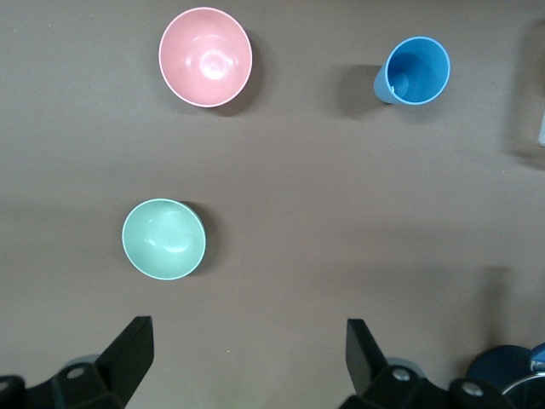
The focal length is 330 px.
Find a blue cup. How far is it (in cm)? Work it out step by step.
Location: (415, 72)
Opposite edges: (412, 37), (412, 104)
Size in the image = 104 - 37 = 67 px
Actual size ~ 9.3 cm
Distance from the camera = focal length * actual size / size in the image = 330 * 9.3 / 67 = 45.8 cm
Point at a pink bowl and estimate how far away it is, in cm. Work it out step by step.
Location: (205, 48)
Opposite edges: (159, 57), (251, 57)
Size in the image = 251 - 159 = 92 px
Actual size ~ 13.4 cm
Distance from the camera = focal length * actual size / size in the image = 330 * 13.4 / 92 = 48.1 cm
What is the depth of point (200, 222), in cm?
53.6
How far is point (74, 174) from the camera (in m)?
0.563
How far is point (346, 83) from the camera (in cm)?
52.2
